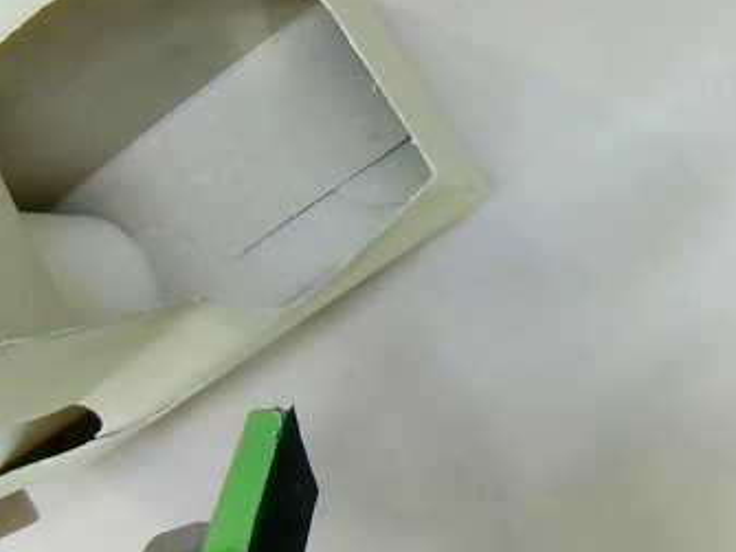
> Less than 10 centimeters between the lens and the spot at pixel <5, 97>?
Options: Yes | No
No
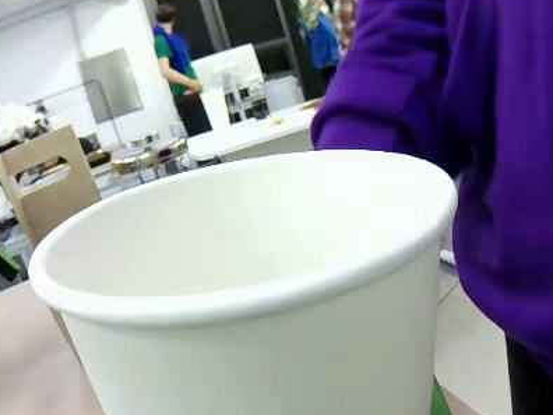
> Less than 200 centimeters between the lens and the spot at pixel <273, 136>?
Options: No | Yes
Yes
